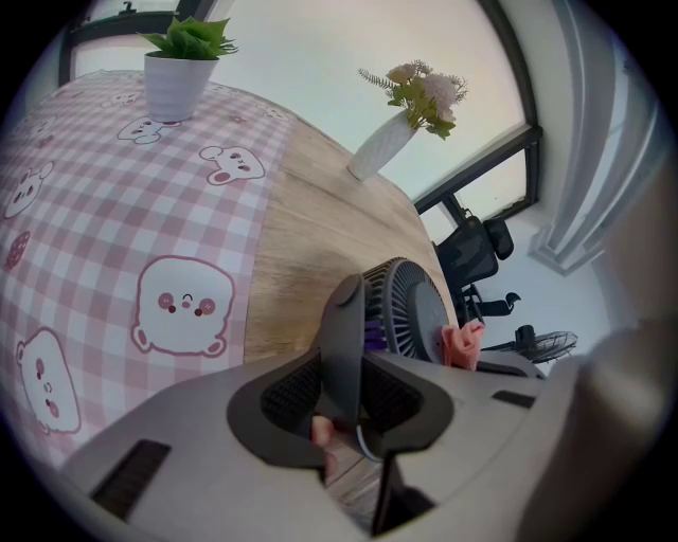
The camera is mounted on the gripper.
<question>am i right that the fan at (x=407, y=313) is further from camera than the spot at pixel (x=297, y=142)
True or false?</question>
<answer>false</answer>
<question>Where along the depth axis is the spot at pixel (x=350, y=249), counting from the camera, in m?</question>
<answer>Estimated at 0.24 m.</answer>
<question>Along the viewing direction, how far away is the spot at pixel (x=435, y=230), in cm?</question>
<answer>Its depth is about 140 cm.</answer>
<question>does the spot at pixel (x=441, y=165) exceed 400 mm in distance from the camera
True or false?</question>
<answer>true</answer>
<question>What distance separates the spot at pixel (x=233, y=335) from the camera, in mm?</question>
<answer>Around 109 mm.</answer>
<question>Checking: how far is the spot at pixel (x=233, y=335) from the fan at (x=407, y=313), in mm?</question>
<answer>Best guess: 139 mm.</answer>
